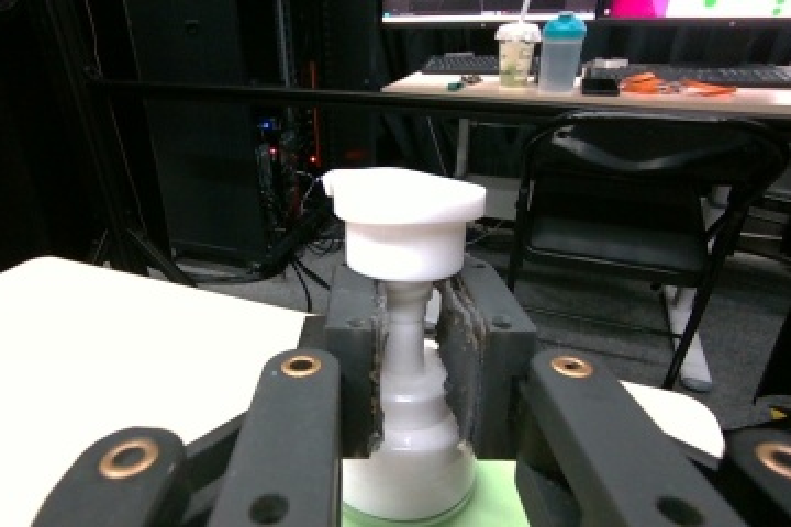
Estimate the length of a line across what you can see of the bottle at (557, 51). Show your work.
True size ≈ 7.4 cm
Edge pixels: (543, 50), (578, 54)
Size in pixels = √((578 − 543)² + (54 − 50)²) = 35 px
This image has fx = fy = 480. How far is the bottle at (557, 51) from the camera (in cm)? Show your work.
Depth = focal length × true size ÷ size in pixels = 480 × 7.4 ÷ 35 = 101.5 cm
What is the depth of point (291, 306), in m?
1.707
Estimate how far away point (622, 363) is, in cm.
136.9
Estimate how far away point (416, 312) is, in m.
0.089
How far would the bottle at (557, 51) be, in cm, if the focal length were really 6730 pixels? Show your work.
Depth = focal length × true size ÷ size in pixels = 6730 × 7.4 ÷ 35 = 1422.9 cm
